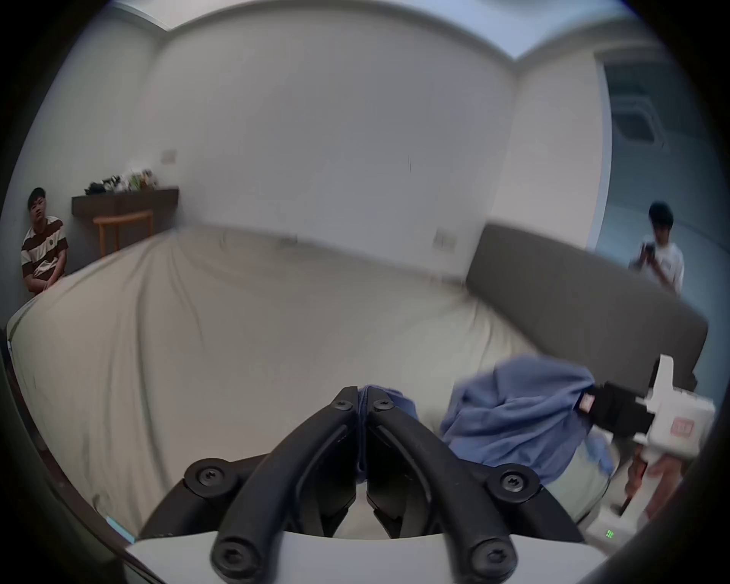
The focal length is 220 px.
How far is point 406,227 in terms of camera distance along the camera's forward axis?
4.525 ft

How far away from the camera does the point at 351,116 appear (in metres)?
1.06

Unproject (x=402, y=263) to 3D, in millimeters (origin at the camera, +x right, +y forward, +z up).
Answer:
(257, 1477, 207)

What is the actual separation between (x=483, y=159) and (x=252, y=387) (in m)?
1.75

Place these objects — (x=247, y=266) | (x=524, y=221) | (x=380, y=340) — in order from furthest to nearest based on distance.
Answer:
(x=524, y=221)
(x=247, y=266)
(x=380, y=340)

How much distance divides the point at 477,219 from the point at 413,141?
70.5cm

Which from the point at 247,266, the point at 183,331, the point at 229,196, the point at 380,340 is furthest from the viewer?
the point at 229,196

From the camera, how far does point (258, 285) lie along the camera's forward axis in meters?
0.68

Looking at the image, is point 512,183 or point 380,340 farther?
point 512,183

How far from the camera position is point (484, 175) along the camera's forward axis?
124.2 centimetres

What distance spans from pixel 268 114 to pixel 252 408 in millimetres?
1581

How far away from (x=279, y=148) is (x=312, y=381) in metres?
1.38

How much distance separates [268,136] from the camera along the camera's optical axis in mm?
1062

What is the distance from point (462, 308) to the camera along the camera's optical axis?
102.7cm

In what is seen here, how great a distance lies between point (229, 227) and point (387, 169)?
3.711 feet

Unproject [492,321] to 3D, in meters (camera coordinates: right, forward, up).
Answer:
(0.646, 0.974, -0.146)

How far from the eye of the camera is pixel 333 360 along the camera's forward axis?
47.4 cm

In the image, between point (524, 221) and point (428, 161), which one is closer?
point (524, 221)

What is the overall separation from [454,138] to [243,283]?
150.6cm

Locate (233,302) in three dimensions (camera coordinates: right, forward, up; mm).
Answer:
(-376, 545, -28)

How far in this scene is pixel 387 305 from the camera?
82.8 centimetres

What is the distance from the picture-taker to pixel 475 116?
41.62 inches

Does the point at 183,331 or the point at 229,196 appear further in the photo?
the point at 229,196
